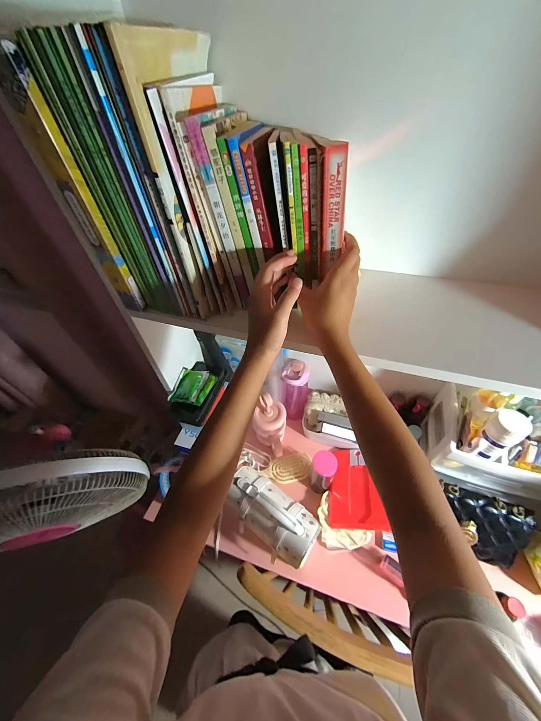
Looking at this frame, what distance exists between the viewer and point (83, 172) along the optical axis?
0.31 metres

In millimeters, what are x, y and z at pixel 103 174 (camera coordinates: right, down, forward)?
(-184, -206, 300)

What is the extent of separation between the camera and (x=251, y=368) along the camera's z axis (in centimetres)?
33.4

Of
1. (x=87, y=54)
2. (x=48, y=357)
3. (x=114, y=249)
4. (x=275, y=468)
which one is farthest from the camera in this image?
(x=48, y=357)

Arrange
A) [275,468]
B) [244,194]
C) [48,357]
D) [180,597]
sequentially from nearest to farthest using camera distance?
[180,597] → [244,194] → [275,468] → [48,357]

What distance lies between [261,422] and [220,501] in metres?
0.41

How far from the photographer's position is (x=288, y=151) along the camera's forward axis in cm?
28.8

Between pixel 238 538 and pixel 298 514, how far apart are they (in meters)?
0.24

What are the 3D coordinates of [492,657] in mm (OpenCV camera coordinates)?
(139, 186, 170)

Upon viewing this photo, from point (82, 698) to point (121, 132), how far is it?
0.45 m

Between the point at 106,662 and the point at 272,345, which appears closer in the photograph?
the point at 106,662

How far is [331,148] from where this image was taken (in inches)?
10.84

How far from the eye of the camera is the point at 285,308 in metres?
0.32

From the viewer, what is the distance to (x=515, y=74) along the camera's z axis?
1.169ft

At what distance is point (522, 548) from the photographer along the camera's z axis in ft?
1.79

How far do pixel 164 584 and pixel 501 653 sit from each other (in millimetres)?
269

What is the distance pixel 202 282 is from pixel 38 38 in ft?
0.80

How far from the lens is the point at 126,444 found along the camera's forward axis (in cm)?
136.5

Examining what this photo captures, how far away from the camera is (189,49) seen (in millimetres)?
318

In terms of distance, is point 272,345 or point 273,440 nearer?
point 272,345

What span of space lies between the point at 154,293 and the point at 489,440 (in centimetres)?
64.8

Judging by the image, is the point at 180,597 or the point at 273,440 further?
the point at 273,440

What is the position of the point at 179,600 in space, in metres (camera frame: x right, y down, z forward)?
(-0.090, 0.237, 0.268)
